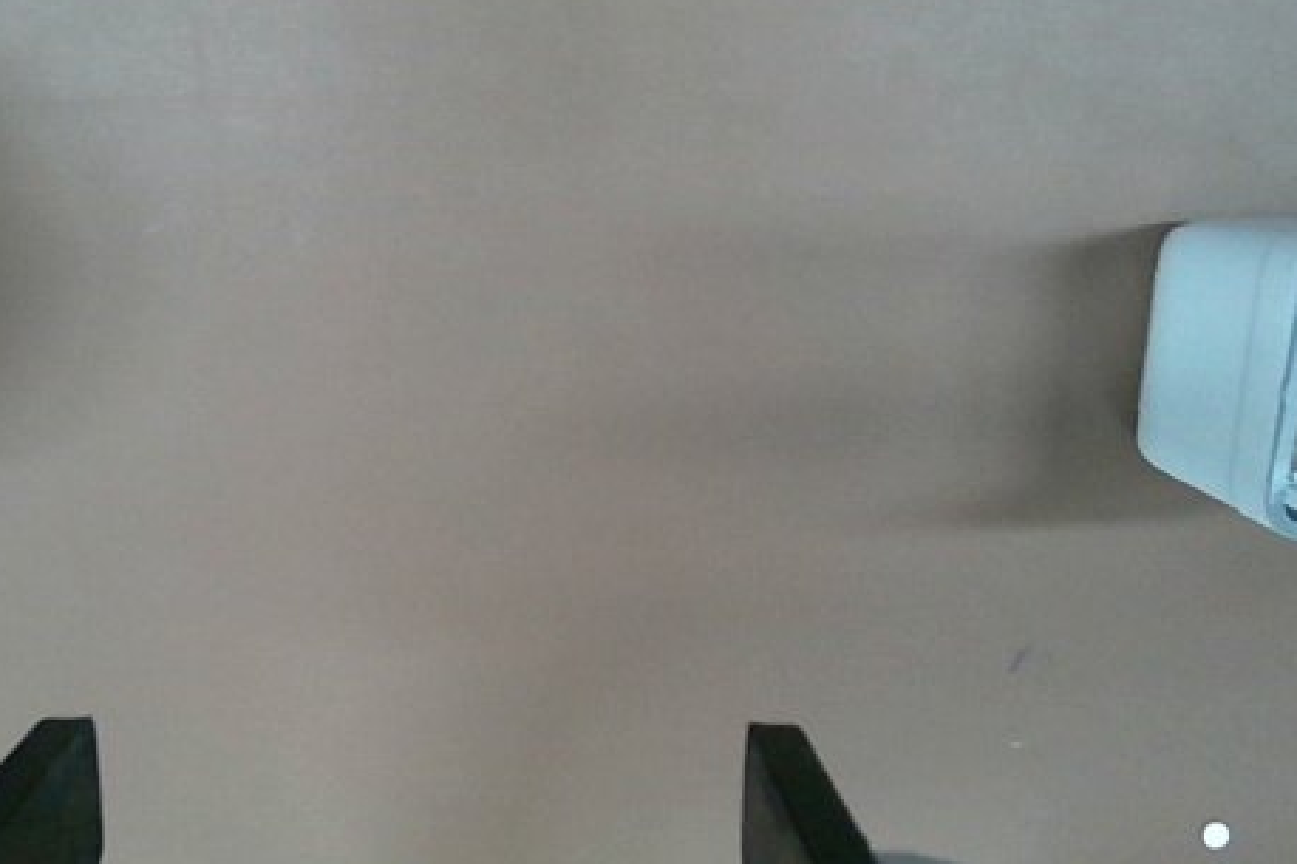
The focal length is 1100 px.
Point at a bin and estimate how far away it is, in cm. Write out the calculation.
Pixel: (1233, 372)
Edge pixels: (1261, 219), (1261, 525)
Apparent size = 525 - 219 = 306 px
True size ≈ 15.0 cm
Depth = focal length × true size / apparent size = 1100 × 15.0 / 306 = 53.9 cm
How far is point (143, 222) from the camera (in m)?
0.597
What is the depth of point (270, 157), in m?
0.591
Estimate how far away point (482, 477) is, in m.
0.632
